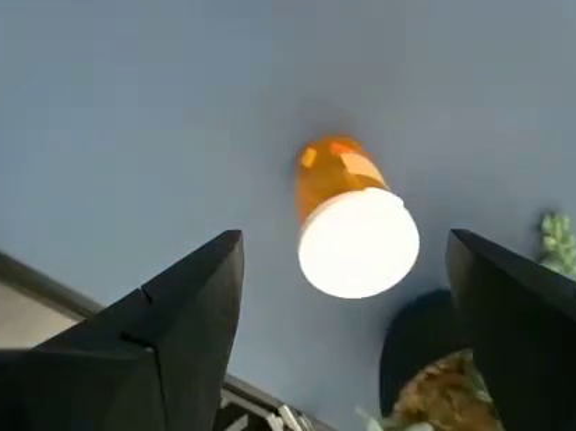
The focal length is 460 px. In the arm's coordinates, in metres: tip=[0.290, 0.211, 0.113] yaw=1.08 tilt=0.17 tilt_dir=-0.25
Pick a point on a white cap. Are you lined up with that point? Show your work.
White cap: pixel (359, 243)
Spot straight below the gripper: (327, 95)
Gap right in the picture ≈ 0.008 m
Gap up in the picture ≈ -0.034 m
Picture right, in the arm's axes = (cos(yaw), sin(yaw)) = (cos(1.08), sin(1.08)) = (0.471, 0.882)
Picture up, in the arm's axes = (-sin(yaw), cos(yaw)) = (-0.882, 0.471)
Move = gap right × picture right + gap up × picture up = 0.008 × (0.471, 0.882) + (-0.034) × (-0.882, 0.471) = (0.034, -0.009) m
Goal = tip + move = (0.290, 0.211) + (0.034, -0.009) = (0.324, 0.202) m
Distance to move = √(0.034² + (-0.009)²) = 0.035 m
Lined up (within 0.02 m)? 0.035 ≥ 0.02, so no
